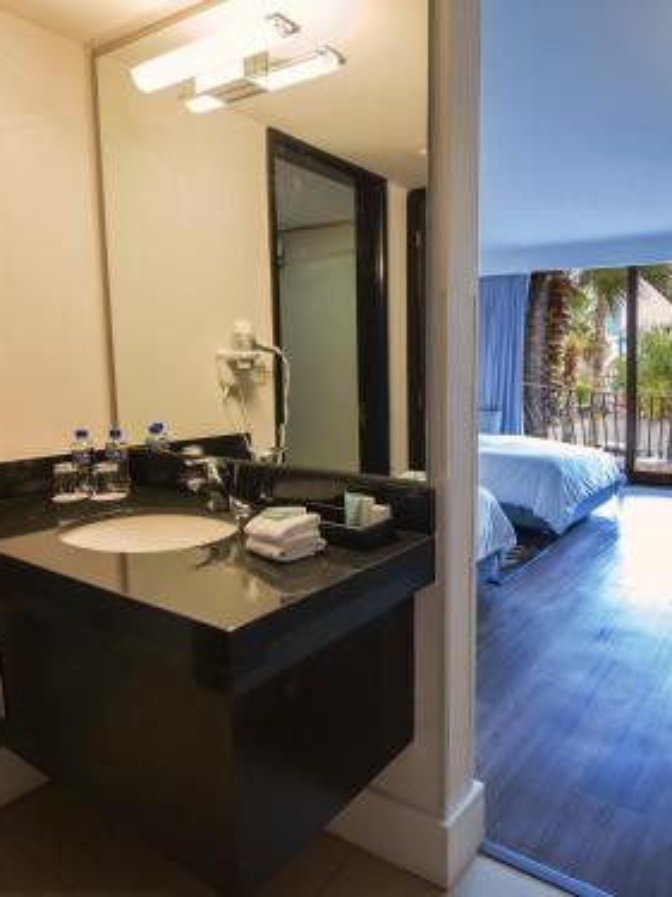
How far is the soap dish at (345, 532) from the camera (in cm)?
133.0
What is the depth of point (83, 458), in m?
1.89
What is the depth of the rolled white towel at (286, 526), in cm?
125.0
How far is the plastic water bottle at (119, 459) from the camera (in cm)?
193.7
